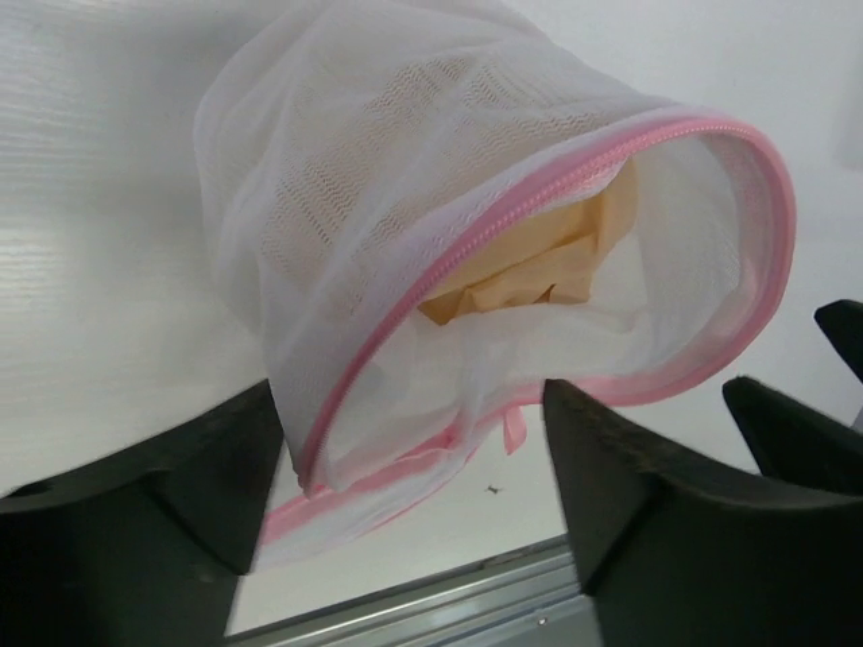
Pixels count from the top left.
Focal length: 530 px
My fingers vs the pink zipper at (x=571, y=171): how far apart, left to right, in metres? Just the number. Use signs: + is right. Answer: 0.032
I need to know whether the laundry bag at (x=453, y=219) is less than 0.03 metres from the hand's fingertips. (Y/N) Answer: N
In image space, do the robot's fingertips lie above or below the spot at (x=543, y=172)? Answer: below
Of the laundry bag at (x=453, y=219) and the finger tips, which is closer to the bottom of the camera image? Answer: the finger tips
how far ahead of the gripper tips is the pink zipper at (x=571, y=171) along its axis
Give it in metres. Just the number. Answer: 0.006
